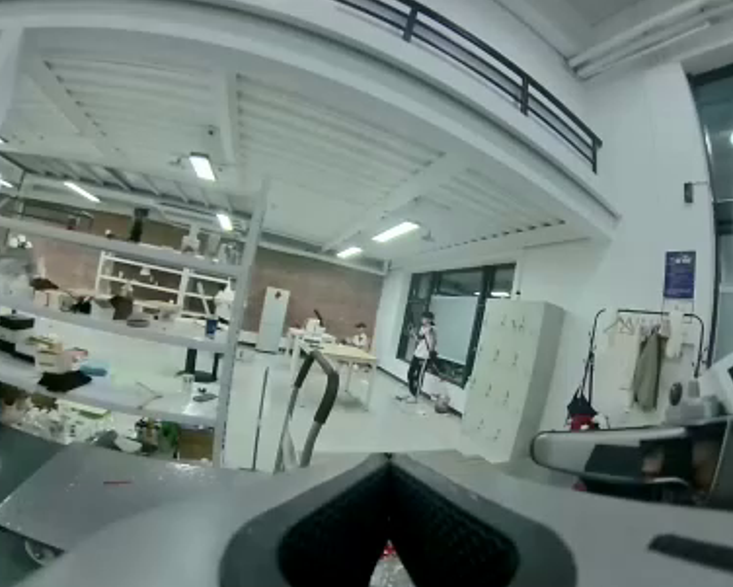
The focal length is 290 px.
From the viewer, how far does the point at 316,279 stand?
5.961m

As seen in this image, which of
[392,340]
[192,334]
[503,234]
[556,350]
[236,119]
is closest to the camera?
[192,334]

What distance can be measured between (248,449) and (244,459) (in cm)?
17.6

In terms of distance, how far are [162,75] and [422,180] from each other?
2.549 metres

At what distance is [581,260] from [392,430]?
3.011 metres

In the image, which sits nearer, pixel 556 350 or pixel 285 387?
pixel 556 350

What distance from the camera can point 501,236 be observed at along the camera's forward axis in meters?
4.100

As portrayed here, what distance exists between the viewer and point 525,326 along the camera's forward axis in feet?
9.890

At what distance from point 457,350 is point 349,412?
2.305 m

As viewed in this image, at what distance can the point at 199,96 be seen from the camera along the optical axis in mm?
2175

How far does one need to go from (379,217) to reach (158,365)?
3.727 metres

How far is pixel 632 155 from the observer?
241.8 centimetres

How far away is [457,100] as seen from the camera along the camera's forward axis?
1.837 m

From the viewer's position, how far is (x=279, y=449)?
4.003 feet

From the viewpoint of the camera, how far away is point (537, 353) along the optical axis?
111.09 inches

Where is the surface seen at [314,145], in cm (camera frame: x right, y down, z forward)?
(-52.6, -149.4, 280.2)

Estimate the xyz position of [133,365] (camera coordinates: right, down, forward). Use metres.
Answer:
(-3.153, 0.933, 3.358)

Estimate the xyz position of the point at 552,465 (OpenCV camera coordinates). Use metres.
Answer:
(0.126, 0.117, 0.160)

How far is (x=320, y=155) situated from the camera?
2971 millimetres

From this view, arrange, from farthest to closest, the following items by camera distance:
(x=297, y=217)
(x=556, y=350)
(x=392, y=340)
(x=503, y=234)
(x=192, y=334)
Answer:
(x=392, y=340) → (x=297, y=217) → (x=503, y=234) → (x=556, y=350) → (x=192, y=334)

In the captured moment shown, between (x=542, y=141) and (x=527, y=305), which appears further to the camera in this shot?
(x=527, y=305)

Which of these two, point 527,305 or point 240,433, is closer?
point 240,433

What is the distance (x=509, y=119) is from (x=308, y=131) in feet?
5.726
